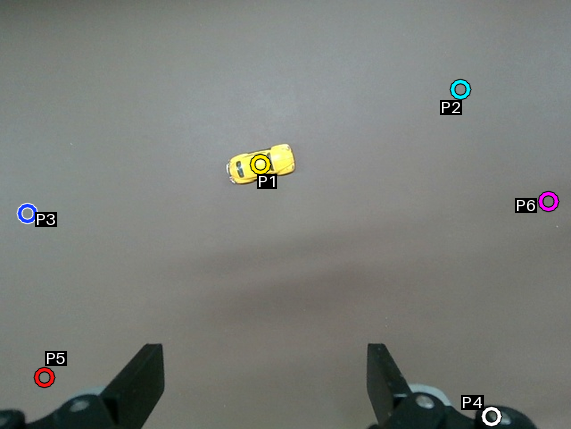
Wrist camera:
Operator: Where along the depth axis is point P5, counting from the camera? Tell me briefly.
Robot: Point P5 is at a depth of 62.9 centimetres.
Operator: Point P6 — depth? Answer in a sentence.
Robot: The image puts point P6 at a depth of 59.5 centimetres.
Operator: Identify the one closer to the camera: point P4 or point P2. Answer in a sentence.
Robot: Between point P4 and point P2, the one closer to the camera is point P4.
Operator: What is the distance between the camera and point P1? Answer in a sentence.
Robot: The distance from the camera to point P1 is 55.4 centimetres.
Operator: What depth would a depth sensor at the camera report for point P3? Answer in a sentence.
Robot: In this image, the depth of point P3 is roughly 58.2 centimetres.
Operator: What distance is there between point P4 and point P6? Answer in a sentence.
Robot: Taking depth into account, point P4 and point P6 are 64.3 centimetres apart.
